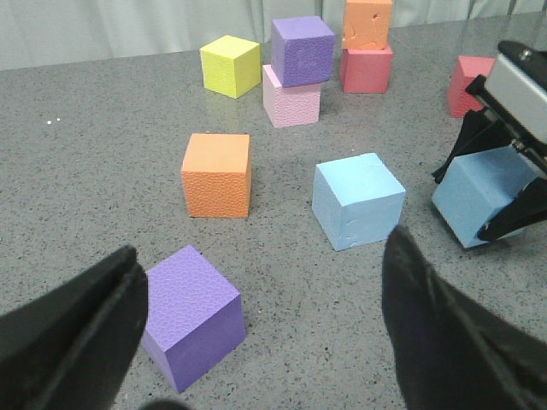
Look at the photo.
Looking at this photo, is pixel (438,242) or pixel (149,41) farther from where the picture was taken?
Probably pixel (149,41).
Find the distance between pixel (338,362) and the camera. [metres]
Somewhere near 0.307 m.
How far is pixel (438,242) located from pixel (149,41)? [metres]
Looks like 0.554 m.
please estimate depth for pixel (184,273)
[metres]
Close to 0.294 m.
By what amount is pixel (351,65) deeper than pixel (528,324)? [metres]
My estimate is 0.250 m.
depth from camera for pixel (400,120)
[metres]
Its depth is about 0.553 m.
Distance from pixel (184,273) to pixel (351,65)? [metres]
~0.403 m
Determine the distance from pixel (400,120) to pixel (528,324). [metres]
I get 0.298 m.
